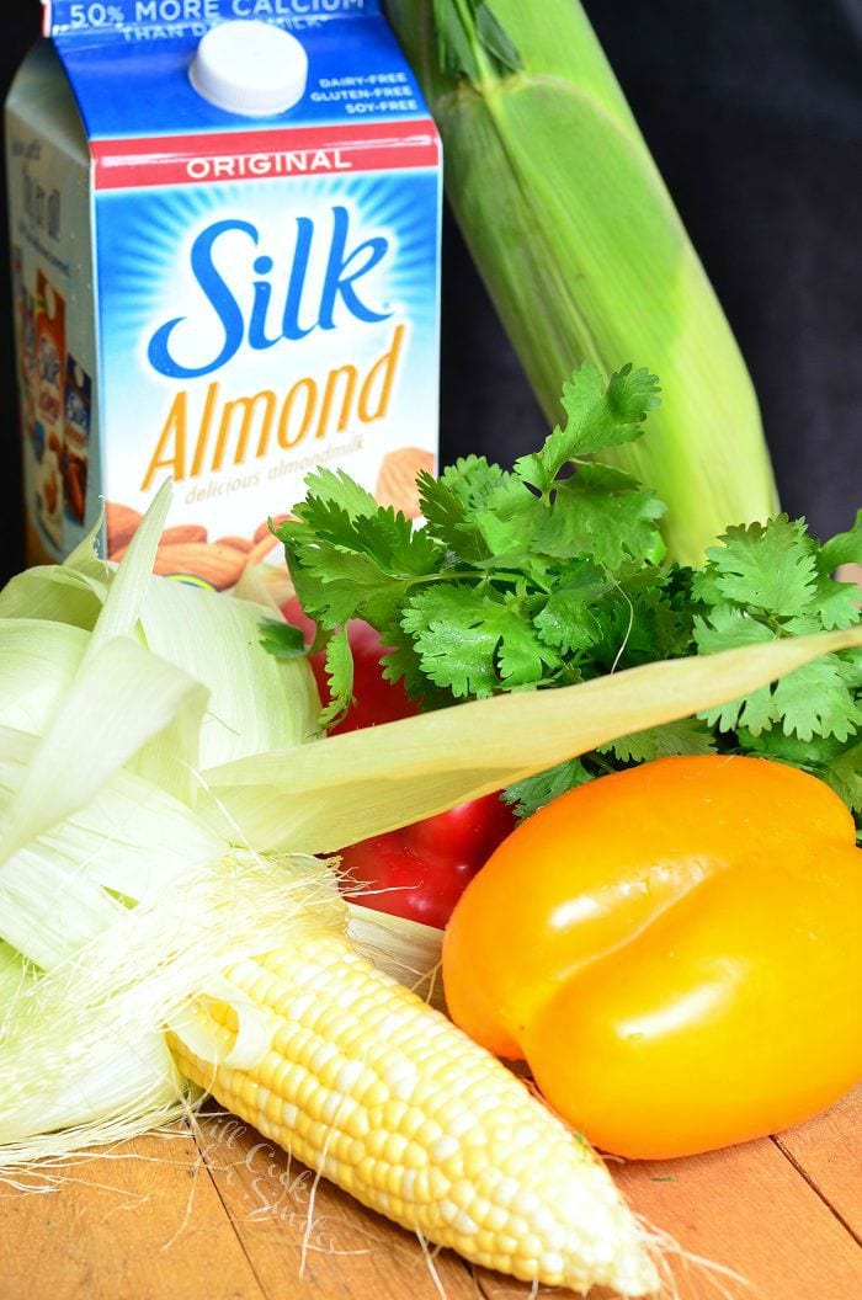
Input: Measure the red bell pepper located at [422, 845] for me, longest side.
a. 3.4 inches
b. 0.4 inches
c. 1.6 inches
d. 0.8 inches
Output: a. 3.4 inches
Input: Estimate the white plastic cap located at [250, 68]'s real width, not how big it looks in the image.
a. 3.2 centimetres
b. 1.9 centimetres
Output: a. 3.2 centimetres
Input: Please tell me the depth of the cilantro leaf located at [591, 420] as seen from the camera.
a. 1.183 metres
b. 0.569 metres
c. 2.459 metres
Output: b. 0.569 metres
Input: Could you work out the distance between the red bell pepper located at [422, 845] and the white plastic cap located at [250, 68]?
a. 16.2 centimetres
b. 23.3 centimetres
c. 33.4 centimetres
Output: b. 23.3 centimetres
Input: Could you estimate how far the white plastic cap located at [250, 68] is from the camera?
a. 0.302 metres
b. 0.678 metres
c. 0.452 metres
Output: b. 0.678 metres
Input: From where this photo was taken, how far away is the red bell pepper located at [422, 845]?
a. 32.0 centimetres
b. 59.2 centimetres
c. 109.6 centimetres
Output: b. 59.2 centimetres
